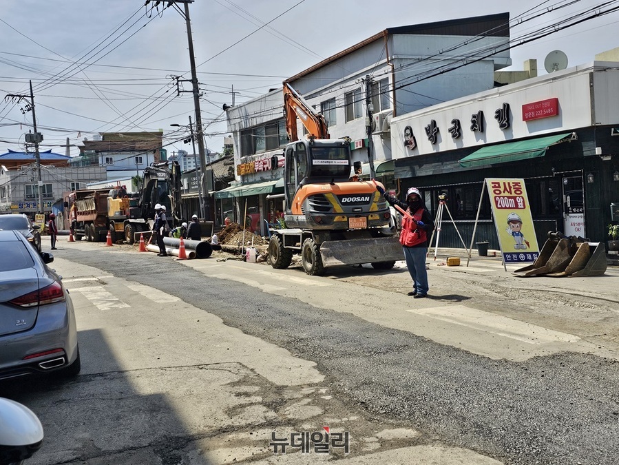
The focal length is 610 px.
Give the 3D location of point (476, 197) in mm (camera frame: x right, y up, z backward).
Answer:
(5697, 1196, -20766)

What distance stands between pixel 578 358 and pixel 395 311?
338cm

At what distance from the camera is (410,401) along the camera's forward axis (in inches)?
202

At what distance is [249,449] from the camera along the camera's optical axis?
14.0ft

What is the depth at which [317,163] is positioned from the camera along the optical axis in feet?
50.5

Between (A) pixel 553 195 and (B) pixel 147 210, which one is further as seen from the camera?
(B) pixel 147 210

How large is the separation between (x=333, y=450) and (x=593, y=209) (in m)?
14.3

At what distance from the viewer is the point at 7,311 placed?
530cm

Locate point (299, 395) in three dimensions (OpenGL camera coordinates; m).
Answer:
(-0.09, -1.45, -5.41)

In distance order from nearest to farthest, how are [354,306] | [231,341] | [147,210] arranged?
[231,341]
[354,306]
[147,210]

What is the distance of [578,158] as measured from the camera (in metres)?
16.5

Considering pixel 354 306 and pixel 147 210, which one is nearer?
pixel 354 306

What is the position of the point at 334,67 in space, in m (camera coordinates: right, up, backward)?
(1.18, 7.63, -28.16)

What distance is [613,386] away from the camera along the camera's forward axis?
213 inches

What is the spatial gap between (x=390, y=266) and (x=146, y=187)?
1878 cm

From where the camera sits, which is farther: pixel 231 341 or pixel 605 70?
pixel 605 70

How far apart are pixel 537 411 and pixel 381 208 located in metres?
10.4

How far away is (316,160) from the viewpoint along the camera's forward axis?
15.4 metres

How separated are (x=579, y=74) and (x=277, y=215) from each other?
19629 millimetres

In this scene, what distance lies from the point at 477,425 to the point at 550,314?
4.99m

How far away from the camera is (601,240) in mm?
16188

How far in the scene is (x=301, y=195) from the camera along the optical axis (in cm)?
1501

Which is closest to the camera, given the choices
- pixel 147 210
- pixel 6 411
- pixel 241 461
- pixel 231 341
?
pixel 6 411
